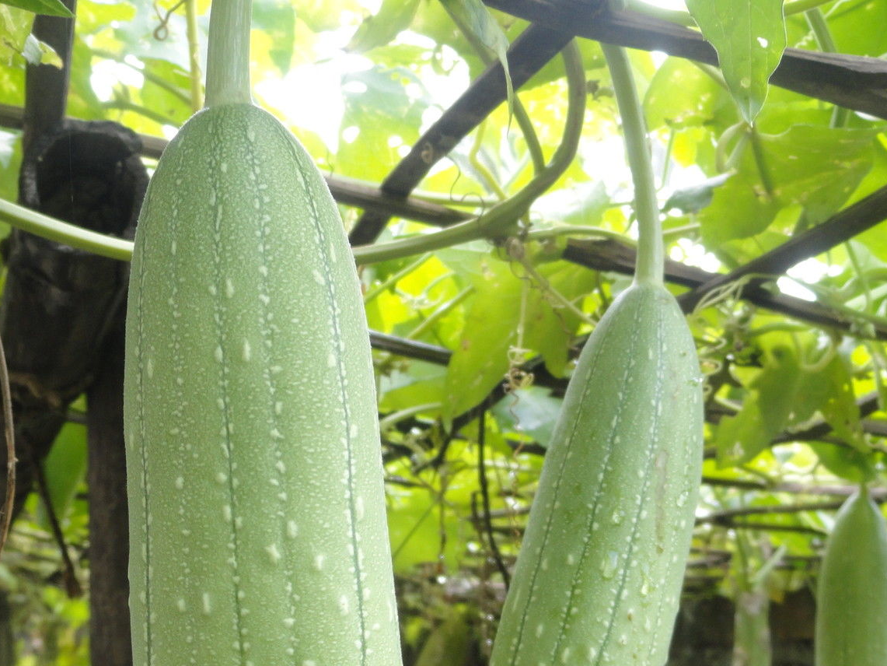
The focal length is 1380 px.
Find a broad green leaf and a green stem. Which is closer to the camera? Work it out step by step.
Broad green leaf: at (790, 180), depth ≈ 70.7 cm
Green stem: at (639, 170), depth ≈ 60.5 cm
Comparison: 60.5 < 70.7
Closer to the camera: green stem
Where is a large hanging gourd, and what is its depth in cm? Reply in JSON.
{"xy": [600, 545], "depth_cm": 57.6}
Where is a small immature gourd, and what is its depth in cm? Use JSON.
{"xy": [857, 643], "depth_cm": 95.5}
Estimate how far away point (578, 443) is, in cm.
59.6
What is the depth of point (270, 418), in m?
0.462
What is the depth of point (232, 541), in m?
0.457
